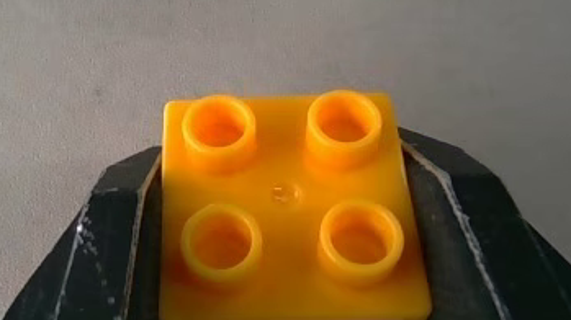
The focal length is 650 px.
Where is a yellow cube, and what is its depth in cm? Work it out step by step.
Location: (288, 240)
Edges: (164, 244), (418, 238)
Apparent size = √((418 − 164)² + (244 − 238)²) = 254 px
True size ≈ 3.1 cm
Depth = focal length × true size / apparent size = 650 × 3.1 / 254 = 7.9 cm
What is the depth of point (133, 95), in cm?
13.2
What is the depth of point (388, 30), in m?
0.138
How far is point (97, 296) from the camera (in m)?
0.064
